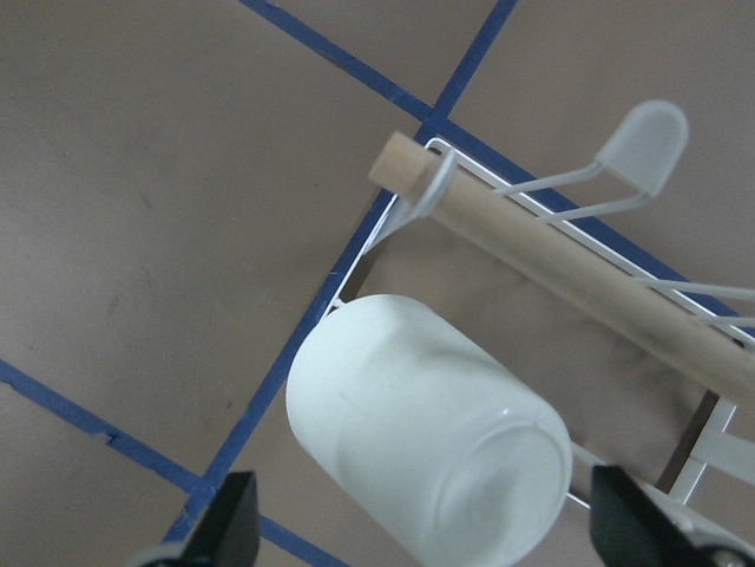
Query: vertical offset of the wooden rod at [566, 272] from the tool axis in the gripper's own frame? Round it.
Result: 0.06 metres up.
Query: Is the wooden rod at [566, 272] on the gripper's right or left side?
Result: Right.
